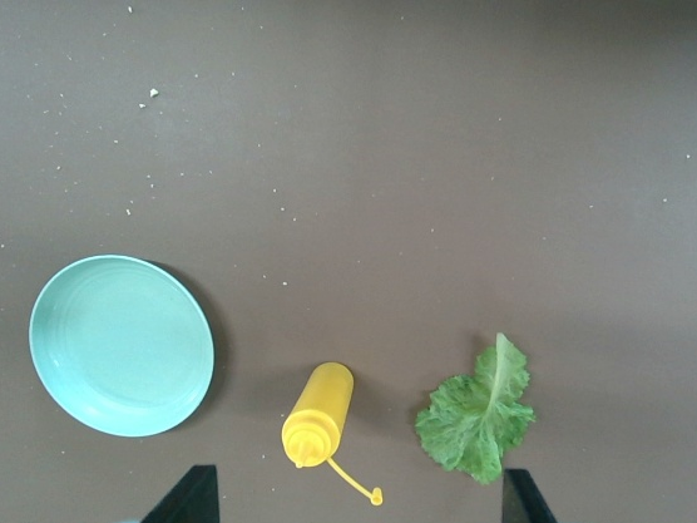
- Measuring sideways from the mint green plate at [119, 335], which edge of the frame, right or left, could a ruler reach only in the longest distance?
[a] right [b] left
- a
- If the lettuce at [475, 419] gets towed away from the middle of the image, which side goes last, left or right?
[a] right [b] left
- b
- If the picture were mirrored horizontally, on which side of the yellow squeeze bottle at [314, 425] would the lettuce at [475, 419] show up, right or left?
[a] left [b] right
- a
